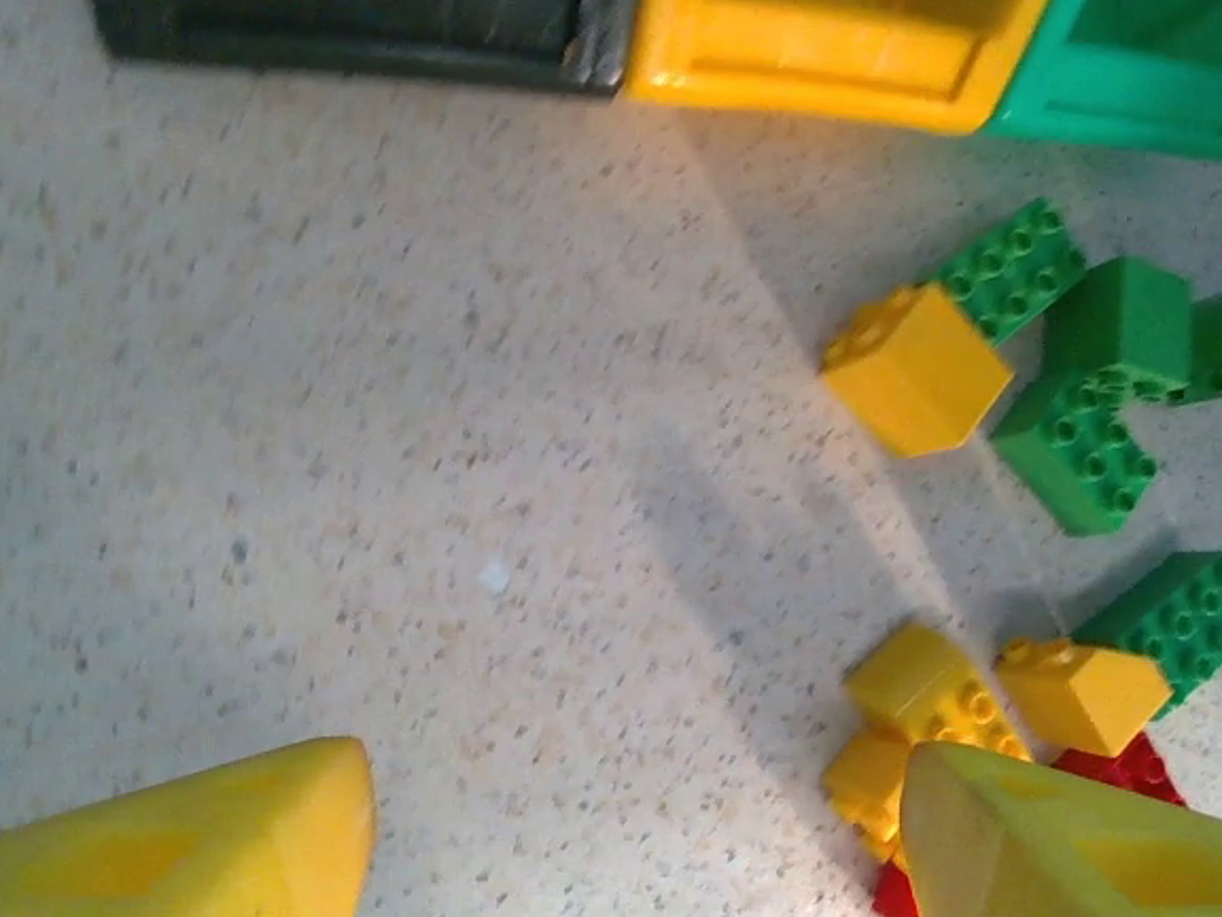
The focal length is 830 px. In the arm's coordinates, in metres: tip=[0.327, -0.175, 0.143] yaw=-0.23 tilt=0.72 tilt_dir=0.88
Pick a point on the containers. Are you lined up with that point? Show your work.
Containers: at (813, 47)
Spot straight below the gripper: (454, 688)
Gap right in the picture ≈ 0.085 m
Gap up in the picture ≈ 0.174 m
Picture right, in the arm's axes = (cos(yaw), sin(yaw)) = (cos(-0.23), sin(-0.23)) = (0.974, -0.228)
Picture up, in the arm's axes = (-sin(yaw), cos(yaw)) = (0.228, 0.974)
Move = gap right × picture right + gap up × picture up = 0.085 × (0.974, -0.228) + 0.174 × (0.228, 0.974) = (0.122, 0.150) m
Goal = tip + move = (0.327, -0.175) + (0.122, 0.150) = (0.449, -0.025) m
Distance to move = √(0.122² + 0.150²) = 0.193 m
Lined up (within 0.02 m)? 0.193 ≥ 0.02, so no
